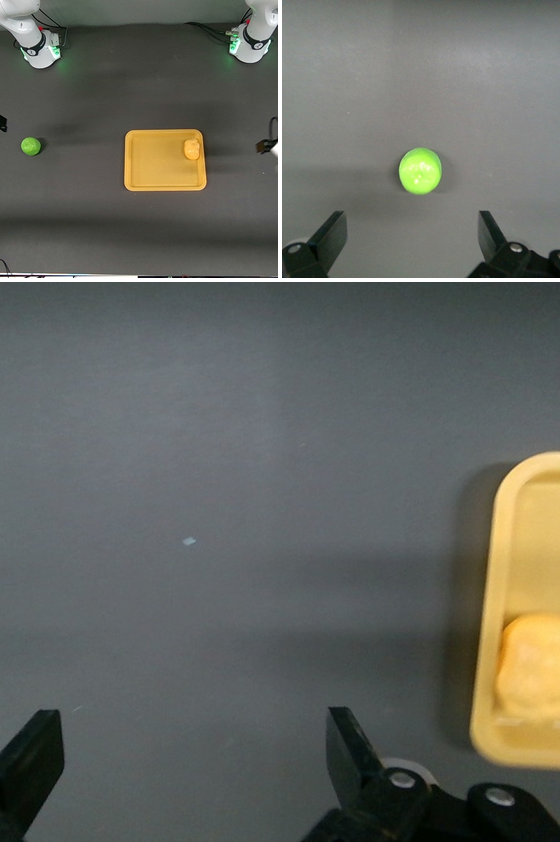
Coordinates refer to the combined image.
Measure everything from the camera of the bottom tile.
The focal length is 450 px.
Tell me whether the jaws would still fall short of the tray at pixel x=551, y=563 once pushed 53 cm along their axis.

Nope

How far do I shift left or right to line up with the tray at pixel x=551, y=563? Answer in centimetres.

Right: 28.4 cm

